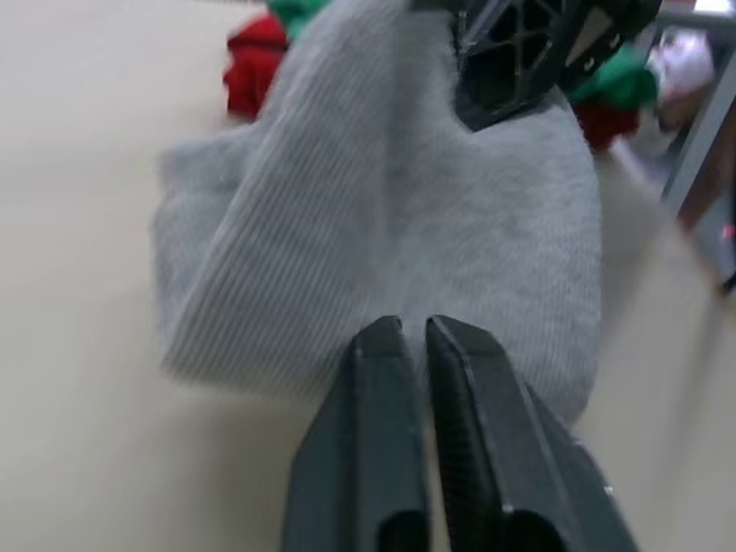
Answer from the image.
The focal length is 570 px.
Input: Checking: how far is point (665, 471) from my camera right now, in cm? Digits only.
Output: 15.5
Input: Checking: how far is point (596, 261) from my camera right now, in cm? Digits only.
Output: 12.3
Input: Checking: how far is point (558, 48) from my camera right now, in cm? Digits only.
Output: 15.7
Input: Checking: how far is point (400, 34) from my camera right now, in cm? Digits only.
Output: 11.6
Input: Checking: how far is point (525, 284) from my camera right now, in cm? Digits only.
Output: 11.7
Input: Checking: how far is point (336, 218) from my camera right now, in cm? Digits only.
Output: 9.7
